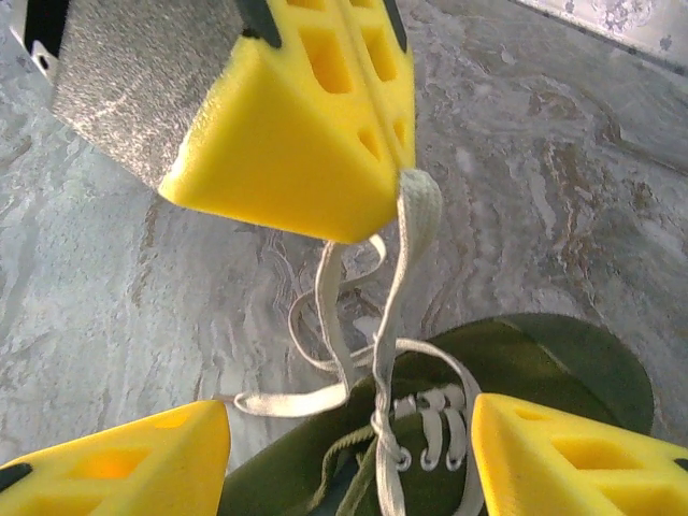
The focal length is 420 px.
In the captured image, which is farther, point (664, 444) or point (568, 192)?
point (568, 192)

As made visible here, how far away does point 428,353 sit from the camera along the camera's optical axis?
0.720 feet

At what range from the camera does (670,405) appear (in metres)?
0.229

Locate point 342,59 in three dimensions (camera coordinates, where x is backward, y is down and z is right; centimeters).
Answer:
(-6.9, -3.3, -0.1)

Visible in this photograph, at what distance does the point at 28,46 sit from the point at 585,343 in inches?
9.63

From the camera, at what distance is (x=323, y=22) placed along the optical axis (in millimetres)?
66

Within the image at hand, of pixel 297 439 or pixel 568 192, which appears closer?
pixel 297 439

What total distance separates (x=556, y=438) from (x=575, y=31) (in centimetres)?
55.2

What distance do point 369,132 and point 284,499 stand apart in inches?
6.57

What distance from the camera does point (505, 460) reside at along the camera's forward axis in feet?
0.251

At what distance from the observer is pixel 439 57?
18.31 inches

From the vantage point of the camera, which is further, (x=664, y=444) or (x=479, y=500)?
(x=479, y=500)

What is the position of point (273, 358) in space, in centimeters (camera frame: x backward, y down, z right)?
(-26.3, 6.3, -4.5)

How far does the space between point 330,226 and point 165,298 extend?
0.828ft

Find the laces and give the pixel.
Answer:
[405, 247]

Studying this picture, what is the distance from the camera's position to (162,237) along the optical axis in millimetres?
332

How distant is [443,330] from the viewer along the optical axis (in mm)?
266

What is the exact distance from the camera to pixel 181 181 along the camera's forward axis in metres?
0.069
